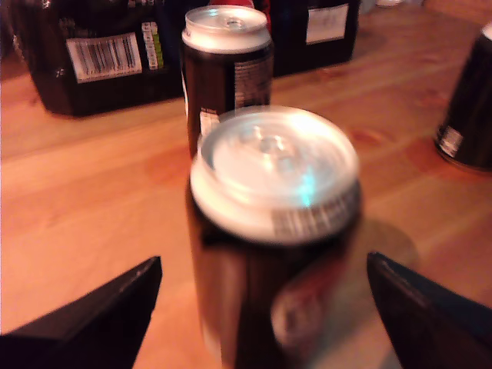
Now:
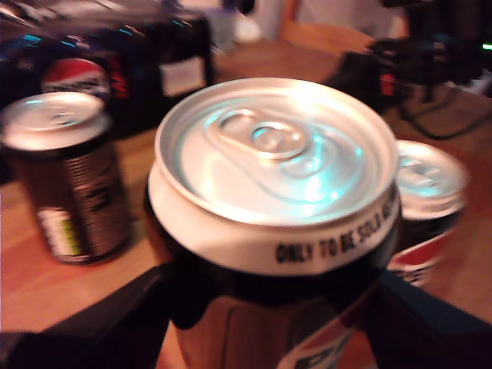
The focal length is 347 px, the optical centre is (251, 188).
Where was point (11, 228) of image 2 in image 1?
[162, 138]
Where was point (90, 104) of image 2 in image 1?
[257, 18]
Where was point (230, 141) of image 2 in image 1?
moved
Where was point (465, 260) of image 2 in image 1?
out of view
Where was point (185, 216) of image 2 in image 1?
moved
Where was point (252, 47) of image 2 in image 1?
[393, 10]
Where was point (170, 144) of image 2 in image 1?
moved
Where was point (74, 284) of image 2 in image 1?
hidden
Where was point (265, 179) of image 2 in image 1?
moved
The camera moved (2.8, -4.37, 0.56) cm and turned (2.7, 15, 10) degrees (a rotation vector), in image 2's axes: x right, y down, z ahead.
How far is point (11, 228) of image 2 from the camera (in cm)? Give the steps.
Same point in image 1: (162, 138)
Lens distortion: small
Corrected for the turn = (162, 138) rotated by (-2.7, -15, -10) degrees = (50, 176)
Shift in y = 176 - 228 = -52 px
Pixels from centre = 176 - 188 = -12 px
Depth = (focal length * move down - pixels from centre * move ahead) / shift = (347 * (-4.37) - (-12) * 0.56) / (-52) = (-1516.39 - (-6.72)) / (-52) = -1509.67 / (-52) = 29.0 cm
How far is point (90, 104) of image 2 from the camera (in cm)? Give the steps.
Same point in image 1: (257, 18)
Lens distortion: small
Corrected for the turn = (257, 18) rotated by (-2.7, -15, -10) degrees = (136, 41)
Shift in y = 41 - 104 = -63 px
Pixels from centre = 41 - 188 = -147 px
Depth = (focal length * move down - pixels from centre * move ahead) / shift = (347 * (-4.37) - (-147) * 0.56) / (-63) = (-1516.39 - (-82.32)) / (-63) = -1434.07 / (-63) = 22.8 cm
